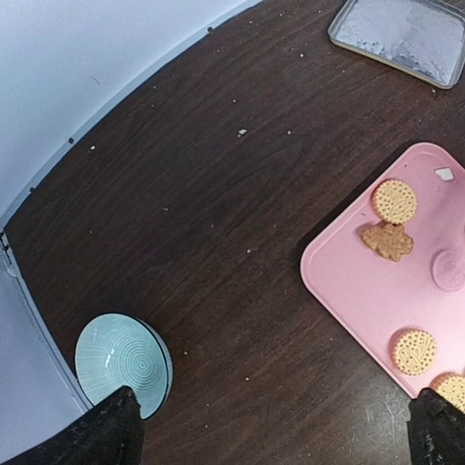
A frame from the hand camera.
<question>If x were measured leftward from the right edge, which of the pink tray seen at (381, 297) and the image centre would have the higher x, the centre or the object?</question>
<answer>the centre</answer>
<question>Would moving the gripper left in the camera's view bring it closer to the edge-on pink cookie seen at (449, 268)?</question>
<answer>no</answer>
